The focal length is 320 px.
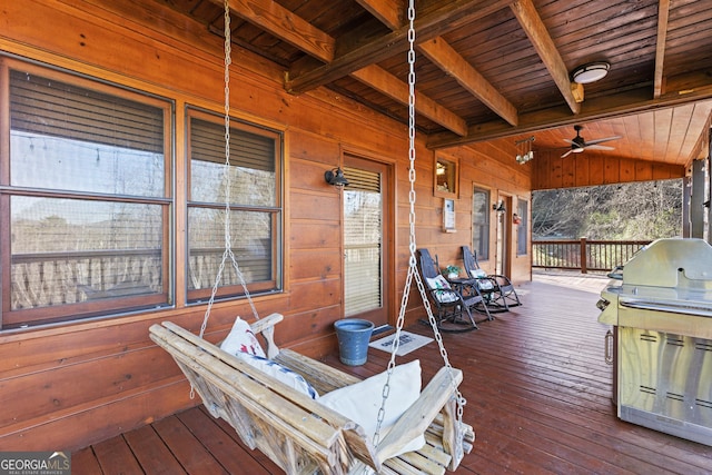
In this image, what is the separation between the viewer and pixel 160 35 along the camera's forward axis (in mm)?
2086

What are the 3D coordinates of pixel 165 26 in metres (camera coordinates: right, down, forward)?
(-1.24, -1.37, 2.09)

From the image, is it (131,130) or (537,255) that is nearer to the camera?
(131,130)

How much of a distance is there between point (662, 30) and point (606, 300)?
177 cm

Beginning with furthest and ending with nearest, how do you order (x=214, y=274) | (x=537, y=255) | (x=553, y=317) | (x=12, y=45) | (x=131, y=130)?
(x=537, y=255) > (x=553, y=317) > (x=214, y=274) > (x=131, y=130) > (x=12, y=45)

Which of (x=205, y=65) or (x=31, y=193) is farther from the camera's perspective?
(x=205, y=65)

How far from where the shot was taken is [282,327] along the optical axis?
9.03 feet

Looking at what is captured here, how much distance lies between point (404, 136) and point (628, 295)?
2.86 m

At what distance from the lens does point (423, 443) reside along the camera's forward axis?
45.6 inches

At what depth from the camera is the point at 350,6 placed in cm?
207

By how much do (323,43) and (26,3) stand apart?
5.28 ft

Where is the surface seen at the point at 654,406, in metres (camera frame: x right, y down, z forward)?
(1.84, 1.04, 1.98)

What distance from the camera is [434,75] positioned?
299cm

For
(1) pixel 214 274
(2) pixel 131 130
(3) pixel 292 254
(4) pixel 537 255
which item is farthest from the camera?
(4) pixel 537 255

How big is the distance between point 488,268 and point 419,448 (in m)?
5.59

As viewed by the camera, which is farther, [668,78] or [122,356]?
[668,78]

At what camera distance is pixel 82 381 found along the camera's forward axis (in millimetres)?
1820

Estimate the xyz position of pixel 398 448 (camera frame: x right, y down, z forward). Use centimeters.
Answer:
(13, 62, 95)

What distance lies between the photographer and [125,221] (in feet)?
6.53

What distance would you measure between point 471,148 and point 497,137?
4.80ft

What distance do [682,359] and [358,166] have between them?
9.79 ft

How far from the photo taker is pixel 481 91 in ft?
9.86

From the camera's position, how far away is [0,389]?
1597mm
